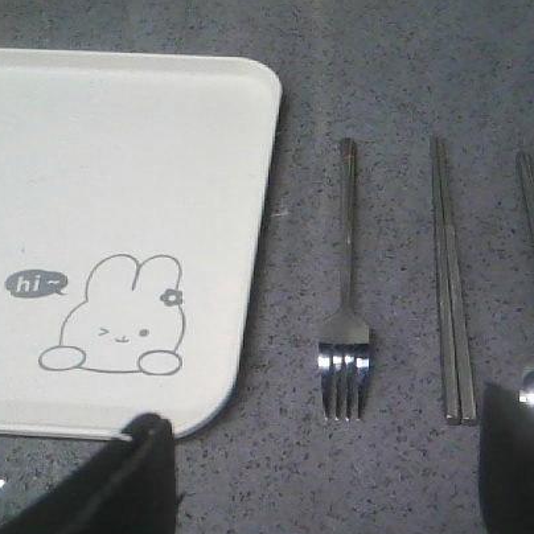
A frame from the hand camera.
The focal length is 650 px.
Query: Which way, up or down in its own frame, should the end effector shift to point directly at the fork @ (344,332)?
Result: down
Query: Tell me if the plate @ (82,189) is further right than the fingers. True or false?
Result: false
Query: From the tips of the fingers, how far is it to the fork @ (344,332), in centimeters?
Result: about 20.1 cm
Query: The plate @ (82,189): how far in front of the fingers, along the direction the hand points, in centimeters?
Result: about 27.3 cm
